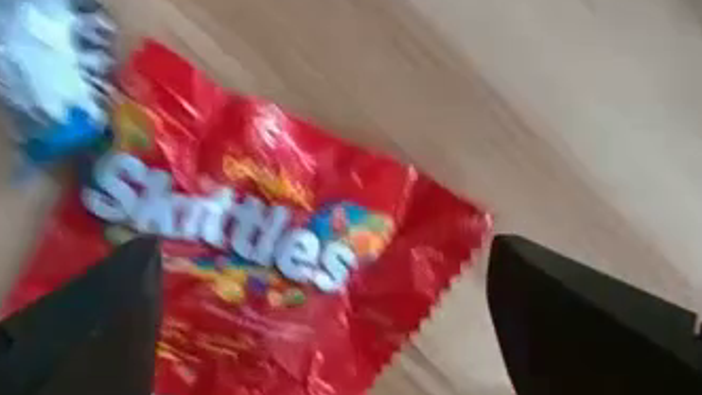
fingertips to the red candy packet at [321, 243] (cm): 4.0
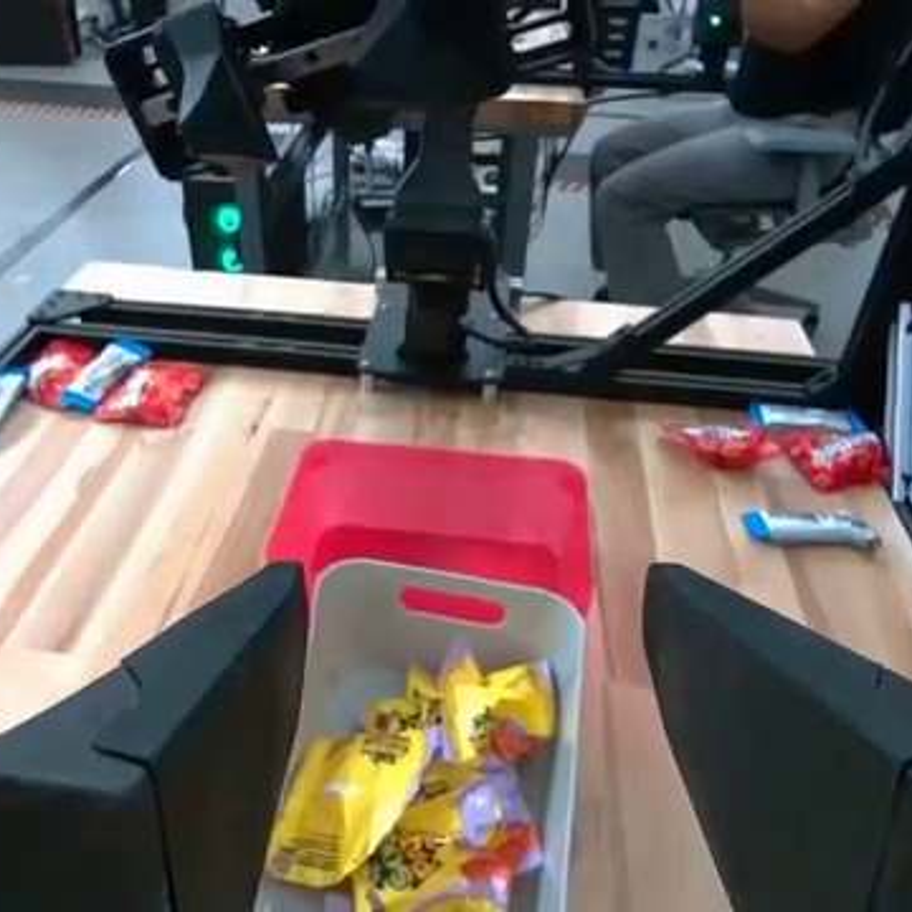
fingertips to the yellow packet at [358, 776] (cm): 31.3
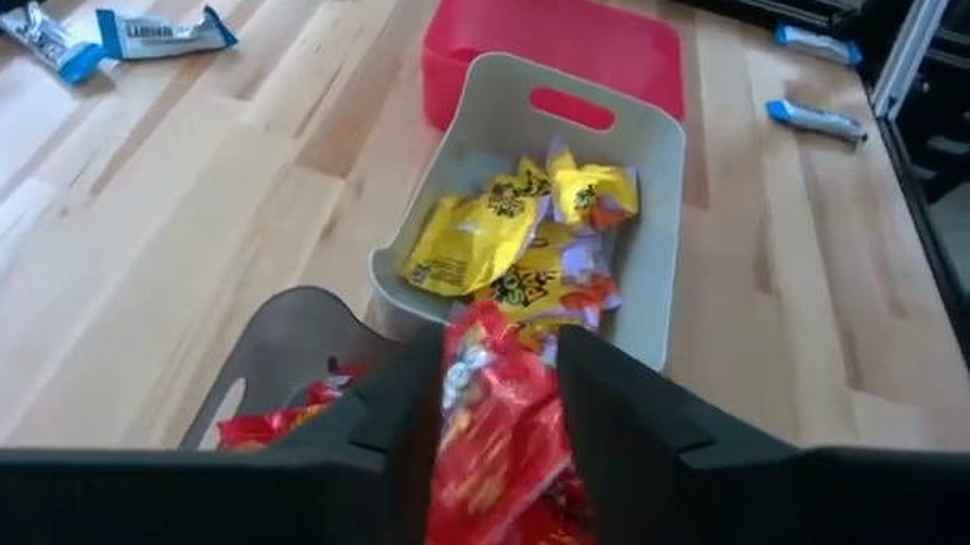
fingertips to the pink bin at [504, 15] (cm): 38.6
